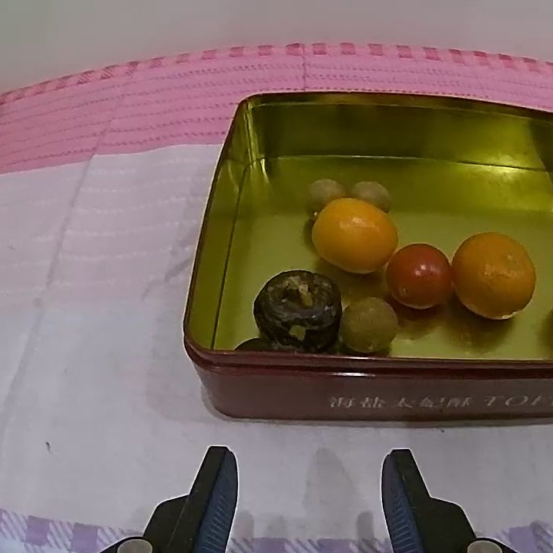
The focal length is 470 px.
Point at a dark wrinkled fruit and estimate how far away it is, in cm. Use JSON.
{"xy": [297, 307], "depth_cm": 20.0}
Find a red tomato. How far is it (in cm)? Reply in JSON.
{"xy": [417, 273], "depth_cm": 20.7}
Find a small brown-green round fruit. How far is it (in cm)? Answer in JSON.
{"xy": [370, 321], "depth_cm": 19.8}
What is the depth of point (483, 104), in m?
0.242
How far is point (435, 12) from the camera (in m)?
0.342
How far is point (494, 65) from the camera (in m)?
0.358
